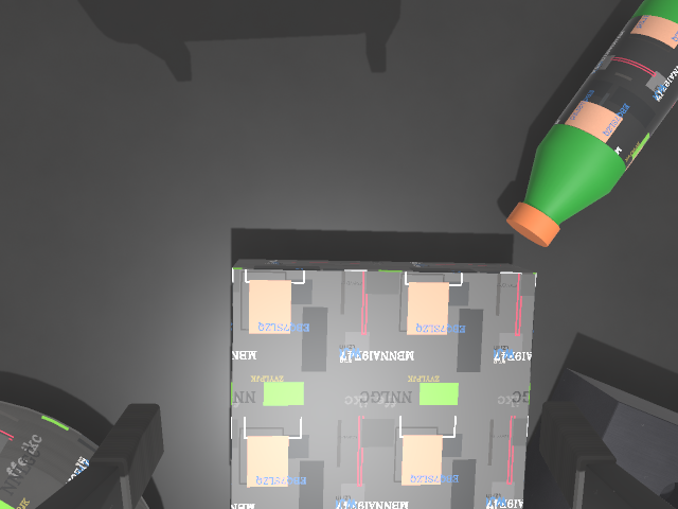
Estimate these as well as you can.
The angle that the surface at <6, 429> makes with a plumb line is 63°.
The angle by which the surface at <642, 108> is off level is 8°.
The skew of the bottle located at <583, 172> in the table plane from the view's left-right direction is 54°.
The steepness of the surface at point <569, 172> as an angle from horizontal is 30°.
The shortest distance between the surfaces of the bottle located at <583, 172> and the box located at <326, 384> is 1.9 cm.
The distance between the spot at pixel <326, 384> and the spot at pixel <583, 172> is 19.5 cm.
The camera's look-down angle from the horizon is 83°.
